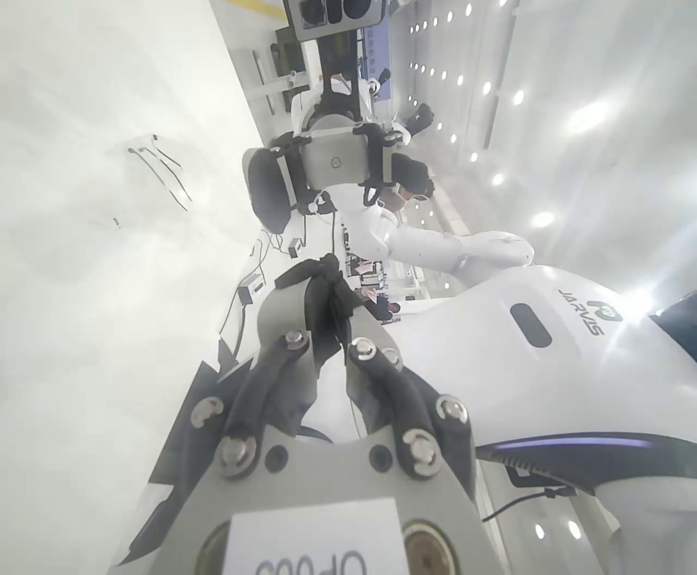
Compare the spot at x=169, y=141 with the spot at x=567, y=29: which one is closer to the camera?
spot at x=169, y=141
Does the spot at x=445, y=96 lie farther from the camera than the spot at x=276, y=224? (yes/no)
Yes
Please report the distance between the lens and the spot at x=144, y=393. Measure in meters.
0.29
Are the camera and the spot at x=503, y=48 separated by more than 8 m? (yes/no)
No
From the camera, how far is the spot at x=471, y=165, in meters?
5.62
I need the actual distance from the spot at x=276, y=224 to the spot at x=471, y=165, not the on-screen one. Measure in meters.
6.86
